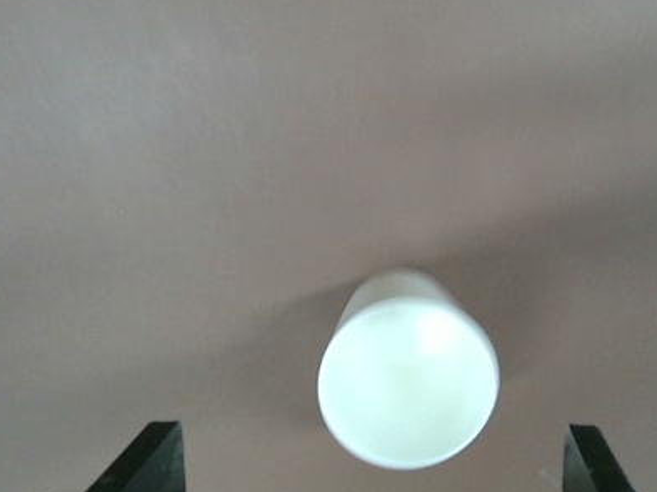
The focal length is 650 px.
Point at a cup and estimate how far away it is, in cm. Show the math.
Location: (436, 381)
Opposite edges: (338, 441), (466, 313)
Size in pixels = sqrt((466 - 338)^2 + (441 - 313)^2) = 181 px
Physical size ≈ 7.6 cm
Depth = focal length * physical size / size in pixels = 650 * 7.6 / 181 = 27.3 cm
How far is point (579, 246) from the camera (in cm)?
35.6
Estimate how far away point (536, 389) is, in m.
0.37
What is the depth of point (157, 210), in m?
0.34
